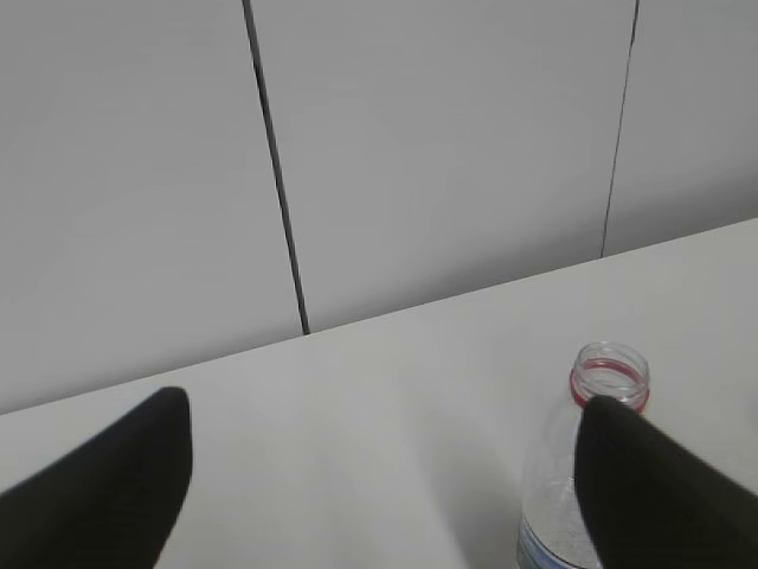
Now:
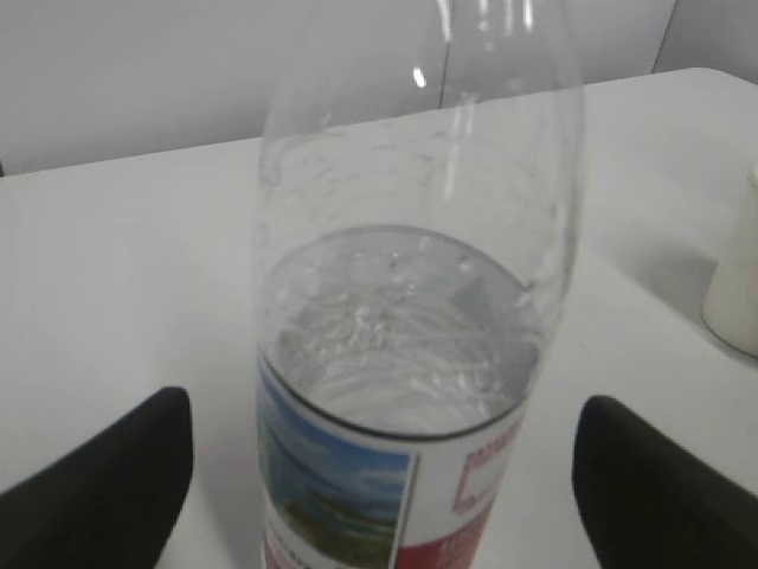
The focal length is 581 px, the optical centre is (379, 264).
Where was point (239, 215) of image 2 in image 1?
[460, 364]
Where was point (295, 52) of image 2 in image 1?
[489, 230]
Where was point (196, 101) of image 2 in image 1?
[421, 271]
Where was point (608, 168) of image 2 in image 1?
[749, 316]
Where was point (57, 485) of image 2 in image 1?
on the gripper
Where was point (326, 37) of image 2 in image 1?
[511, 217]
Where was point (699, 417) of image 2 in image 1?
out of view
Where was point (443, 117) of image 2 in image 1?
[605, 264]
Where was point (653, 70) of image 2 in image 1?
out of view
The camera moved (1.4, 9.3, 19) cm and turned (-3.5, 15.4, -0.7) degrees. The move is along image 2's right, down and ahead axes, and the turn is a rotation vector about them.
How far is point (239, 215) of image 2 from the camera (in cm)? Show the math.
Same point in image 1: (460, 364)
Lens distortion: small
With the camera's turn undone = (460, 364) rotated by (3.5, -15.4, 0.7) degrees = (302, 328)
Disparity in y = 328 − 215 = 113 px
Pixels from centre = 328 − 264 = 64 px
Depth = (focal length × move down − pixels from centre × move ahead) ÷ disparity = (581 × 9.3 − 64 × 19) ÷ 113 = (5403.3 − 1216) ÷ 113 = 4187.3 ÷ 113 = 37.1 cm
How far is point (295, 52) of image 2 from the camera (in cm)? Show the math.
Same point in image 1: (489, 230)
Lens distortion: small
With the camera's turn undone = (489, 230) rotated by (3.5, -15.4, 0.7) degrees = (332, 195)
Disparity in y = 195 − 52 = 143 px
Pixels from centre = 195 − 264 = -69 px
Depth = (focal length × move down − pixels from centre × move ahead) ÷ disparity = (581 × 9.3 − (-69) × 19) ÷ 143 = (5403.3 − (-1311)) ÷ 143 = 6714.3 ÷ 143 = 47.0 cm
